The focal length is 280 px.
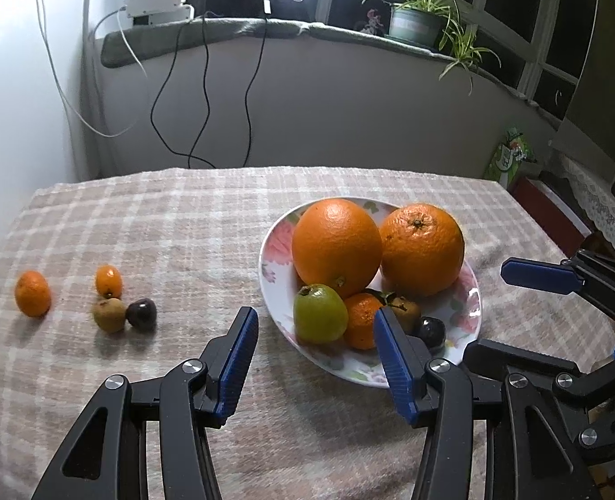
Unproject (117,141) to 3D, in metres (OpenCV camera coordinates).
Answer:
(-0.435, -0.240, 0.486)

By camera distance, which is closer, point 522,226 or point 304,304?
point 304,304

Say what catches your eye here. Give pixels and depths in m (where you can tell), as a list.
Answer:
- kumquat [108, 280]: 0.176 m
- potted plant [416, 18]: 0.467 m
- white fridge [7, 100]
- brown fruit [109, 314]: 0.156 m
- green fruit [320, 313]: 0.147 m
- dark plum [432, 333]: 0.163 m

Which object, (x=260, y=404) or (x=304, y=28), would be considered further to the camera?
(x=304, y=28)

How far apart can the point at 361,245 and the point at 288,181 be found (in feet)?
0.603

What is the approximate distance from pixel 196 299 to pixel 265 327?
0.059 meters

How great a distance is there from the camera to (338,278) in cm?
17.1

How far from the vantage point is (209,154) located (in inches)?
22.55

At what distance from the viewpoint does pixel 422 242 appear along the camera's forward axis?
18.5 centimetres

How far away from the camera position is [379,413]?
15.2 cm

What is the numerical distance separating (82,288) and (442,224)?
30.1cm

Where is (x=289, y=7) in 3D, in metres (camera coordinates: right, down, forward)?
(-0.096, -1.107, 0.908)

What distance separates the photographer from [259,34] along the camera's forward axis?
1.346 ft

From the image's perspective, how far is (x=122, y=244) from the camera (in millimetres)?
223

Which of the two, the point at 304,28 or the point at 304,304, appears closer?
the point at 304,304

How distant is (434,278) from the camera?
18.6 cm

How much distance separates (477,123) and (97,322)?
0.962 m

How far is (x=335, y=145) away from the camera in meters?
0.645
